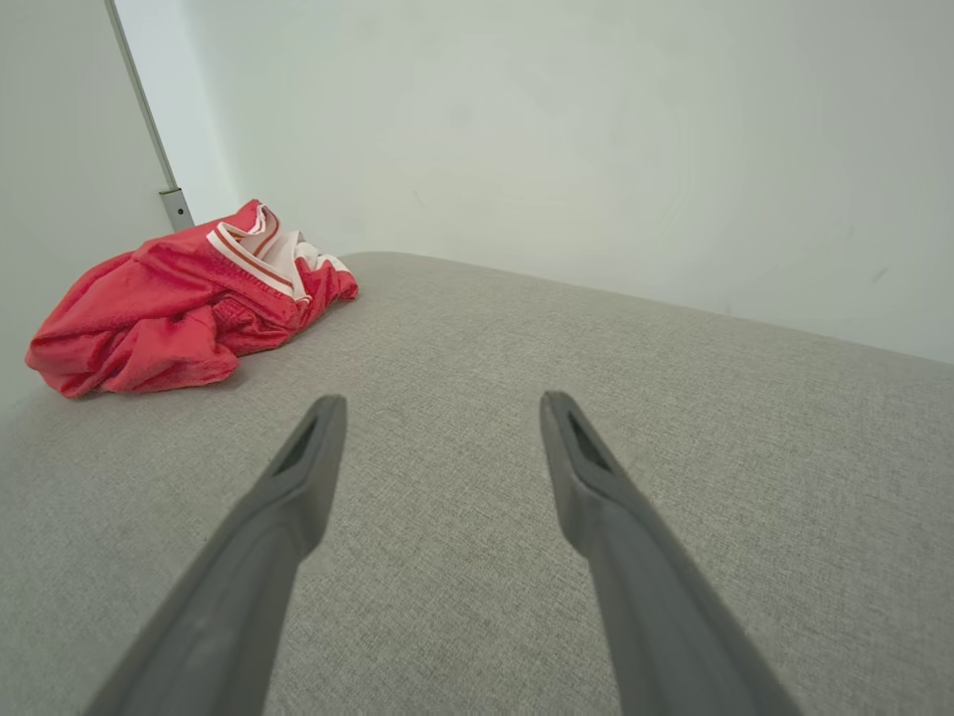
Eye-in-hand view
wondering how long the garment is 238 millimetres.
